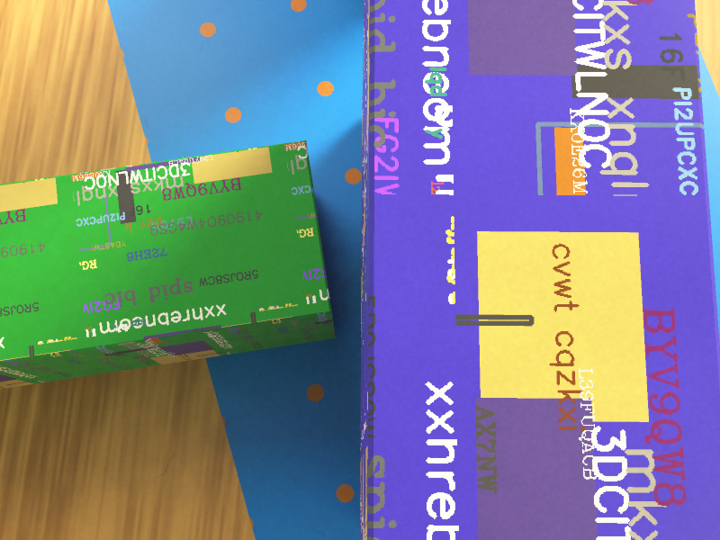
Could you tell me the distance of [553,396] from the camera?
13.5 centimetres

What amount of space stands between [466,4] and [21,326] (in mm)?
264

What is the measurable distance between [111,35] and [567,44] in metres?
0.360

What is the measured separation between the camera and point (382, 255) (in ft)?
0.456

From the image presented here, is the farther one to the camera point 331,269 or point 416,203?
point 331,269

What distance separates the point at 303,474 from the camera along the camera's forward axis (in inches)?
16.49

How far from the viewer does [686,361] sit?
0.136 meters

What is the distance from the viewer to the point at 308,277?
0.363m

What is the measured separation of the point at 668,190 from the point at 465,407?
4.5cm

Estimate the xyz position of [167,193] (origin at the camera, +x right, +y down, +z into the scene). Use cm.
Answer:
(-7.5, -3.0, 36.9)

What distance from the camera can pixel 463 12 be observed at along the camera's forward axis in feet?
0.482

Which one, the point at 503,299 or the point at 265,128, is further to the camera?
the point at 265,128

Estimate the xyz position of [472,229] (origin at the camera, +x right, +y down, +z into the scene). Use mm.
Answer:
(17, -6, 140)

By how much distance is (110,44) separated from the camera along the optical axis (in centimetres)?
46.1

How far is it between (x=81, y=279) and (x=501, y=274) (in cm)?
25.8

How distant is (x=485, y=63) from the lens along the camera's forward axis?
0.145 m

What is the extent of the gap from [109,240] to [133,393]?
3.58 inches

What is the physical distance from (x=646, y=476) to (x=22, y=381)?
1.104 ft

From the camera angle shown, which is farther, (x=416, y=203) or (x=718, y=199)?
(x=718, y=199)

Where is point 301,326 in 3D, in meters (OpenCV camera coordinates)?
(-0.024, 0.023, 0.380)

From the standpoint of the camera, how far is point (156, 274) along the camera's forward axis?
363mm
